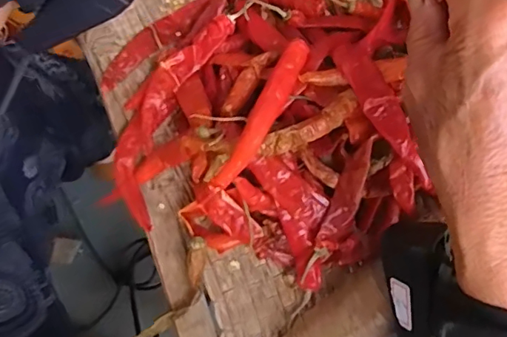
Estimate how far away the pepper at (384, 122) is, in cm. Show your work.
Edges: (343, 44), (427, 187)
True size ≈ 9.8 cm
Size in the image = √((427 − 343)² + (187 − 44)²) = 166 px
Focal length ≈ 500 px
Depth = focal length × true size / size in the image = 500 × 9.8 / 166 = 29.5 cm
